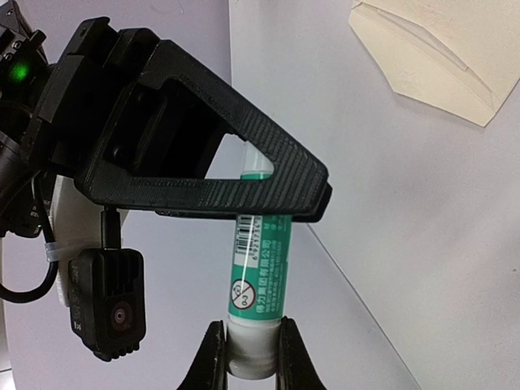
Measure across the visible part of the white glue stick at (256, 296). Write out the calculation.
True span ≈ 1.7 cm
Opposite edges: (230, 294), (284, 299)
Span in the image = √((284 − 230)² + (299 − 294)²) = 54 px
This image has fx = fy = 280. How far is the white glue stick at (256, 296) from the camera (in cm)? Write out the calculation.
Distance = focal length × true span / span in the image = 280 × 1.7 / 54 = 8.8 cm
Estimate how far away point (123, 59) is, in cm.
8.6
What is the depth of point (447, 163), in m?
0.261
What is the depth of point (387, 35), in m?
0.267
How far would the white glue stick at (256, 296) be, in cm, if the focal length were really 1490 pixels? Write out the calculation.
Distance = focal length × true span / span in the image = 1490 × 1.7 / 54 = 46.9 cm
